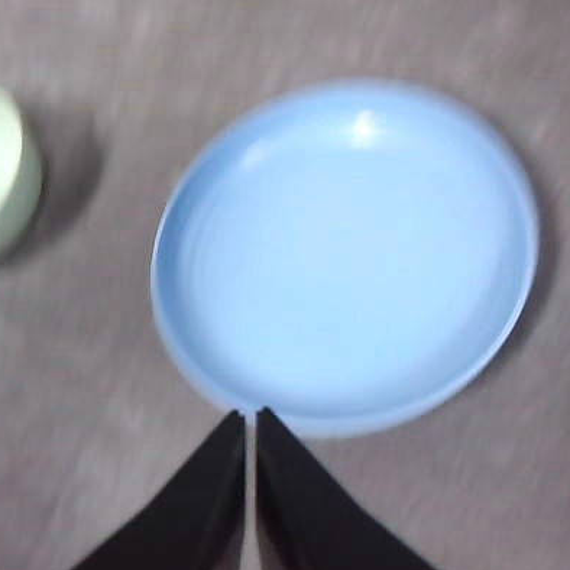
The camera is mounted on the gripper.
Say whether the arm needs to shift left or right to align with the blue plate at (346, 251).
right
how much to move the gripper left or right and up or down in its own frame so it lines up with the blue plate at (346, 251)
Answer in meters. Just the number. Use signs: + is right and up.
(0.055, -0.047)
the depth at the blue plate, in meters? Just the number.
0.362
